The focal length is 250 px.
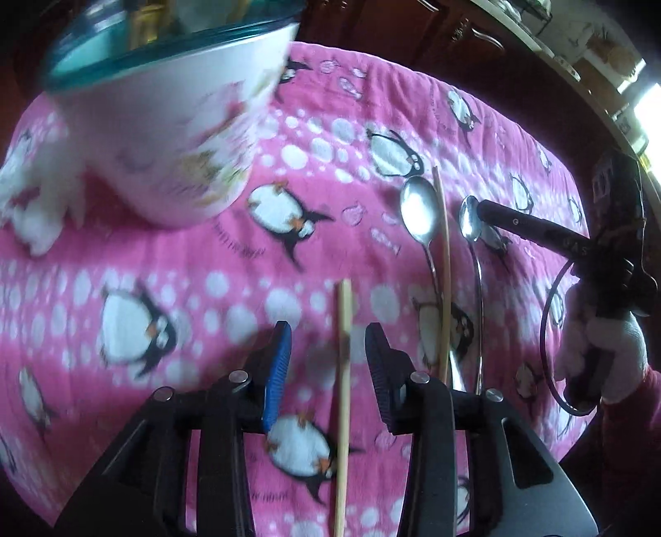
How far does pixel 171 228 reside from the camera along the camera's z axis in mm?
132

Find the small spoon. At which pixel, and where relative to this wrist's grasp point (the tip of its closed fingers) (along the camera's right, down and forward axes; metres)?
(471,223), offset (0.127, -0.076, 0.064)

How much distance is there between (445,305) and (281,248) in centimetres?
11.4

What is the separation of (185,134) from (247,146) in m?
0.04

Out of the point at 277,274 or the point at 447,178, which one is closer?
the point at 277,274

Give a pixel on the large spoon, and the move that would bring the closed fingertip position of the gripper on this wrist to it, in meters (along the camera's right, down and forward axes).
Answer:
(419,215), offset (0.070, -0.076, 0.050)

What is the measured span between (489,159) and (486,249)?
12.0 centimetres

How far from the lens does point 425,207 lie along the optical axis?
7.25 inches

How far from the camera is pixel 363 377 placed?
0.428 feet

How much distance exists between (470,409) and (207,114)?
0.13 meters

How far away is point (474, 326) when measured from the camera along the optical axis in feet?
0.53

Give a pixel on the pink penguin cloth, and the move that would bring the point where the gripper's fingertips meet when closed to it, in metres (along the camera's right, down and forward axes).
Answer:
[207, 264], offset (-0.066, -0.038, 0.000)

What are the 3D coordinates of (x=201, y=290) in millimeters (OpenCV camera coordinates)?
(-67, 11, 125)

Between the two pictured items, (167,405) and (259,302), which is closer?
(167,405)

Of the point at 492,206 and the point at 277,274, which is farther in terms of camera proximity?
the point at 492,206

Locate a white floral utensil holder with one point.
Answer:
[165, 136]

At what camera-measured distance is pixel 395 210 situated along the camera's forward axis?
179mm

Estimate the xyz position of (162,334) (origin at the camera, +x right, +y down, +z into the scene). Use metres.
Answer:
(-0.085, 0.033, 0.110)

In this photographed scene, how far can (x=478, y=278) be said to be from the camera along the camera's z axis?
179 millimetres

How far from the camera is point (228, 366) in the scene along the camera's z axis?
0.12 m

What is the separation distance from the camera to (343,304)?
5.60 inches
